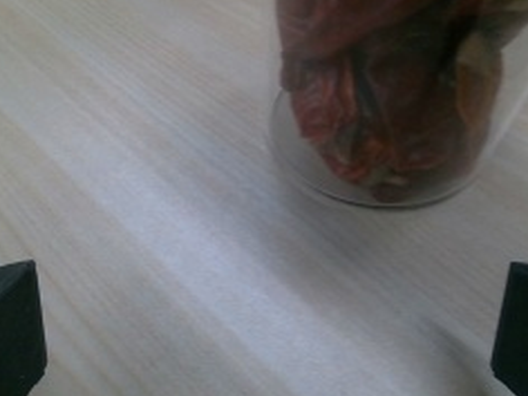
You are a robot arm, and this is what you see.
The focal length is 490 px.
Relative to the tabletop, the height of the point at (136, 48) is 0.0 inches.
